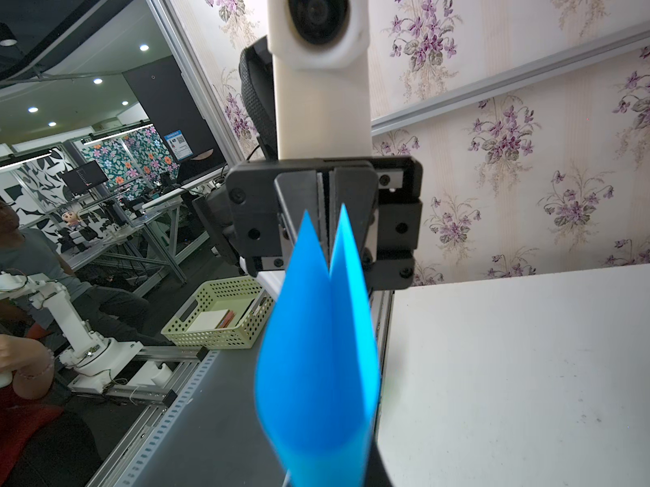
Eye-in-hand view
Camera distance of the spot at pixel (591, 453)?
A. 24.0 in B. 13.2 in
B. 13.2 in

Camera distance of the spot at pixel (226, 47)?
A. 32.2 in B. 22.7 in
B. 22.7 in

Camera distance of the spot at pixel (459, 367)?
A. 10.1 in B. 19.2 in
B. 19.2 in

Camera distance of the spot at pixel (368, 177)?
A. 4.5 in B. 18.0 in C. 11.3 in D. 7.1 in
A. 4.5 in

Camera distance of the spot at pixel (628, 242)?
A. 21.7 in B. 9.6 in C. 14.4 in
A. 21.7 in

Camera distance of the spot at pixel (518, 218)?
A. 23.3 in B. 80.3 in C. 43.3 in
A. 23.3 in

